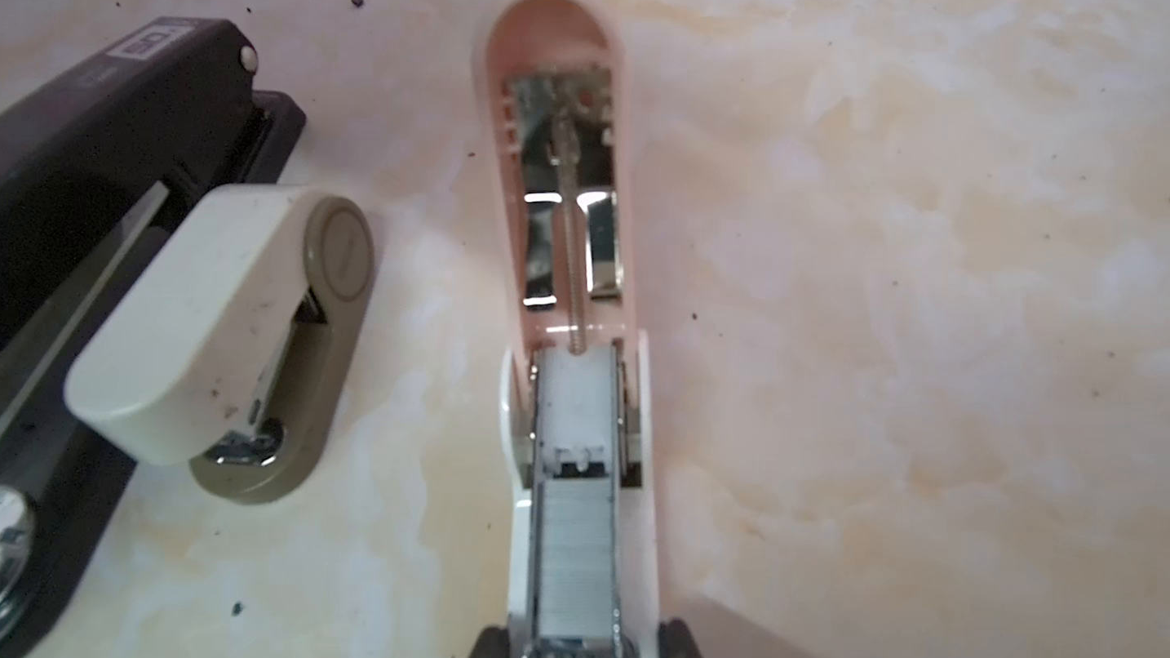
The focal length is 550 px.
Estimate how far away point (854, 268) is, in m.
0.13
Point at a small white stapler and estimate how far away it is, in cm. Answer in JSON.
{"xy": [210, 371], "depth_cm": 9.6}
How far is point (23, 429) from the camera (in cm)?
12.6
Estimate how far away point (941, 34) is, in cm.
15.9
